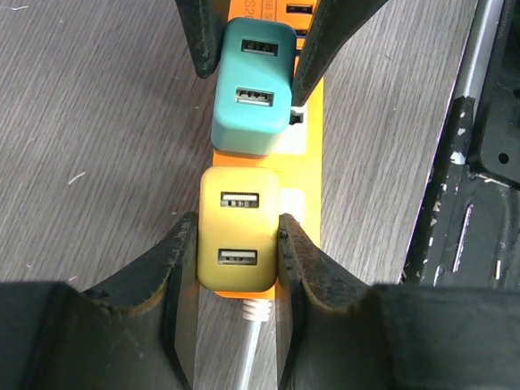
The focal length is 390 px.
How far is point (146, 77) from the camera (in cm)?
20.3
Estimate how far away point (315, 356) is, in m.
0.060
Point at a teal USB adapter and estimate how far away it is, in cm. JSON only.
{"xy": [255, 68], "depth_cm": 12.7}
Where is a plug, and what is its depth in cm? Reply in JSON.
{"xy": [237, 256], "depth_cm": 12.1}
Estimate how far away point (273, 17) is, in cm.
17.7
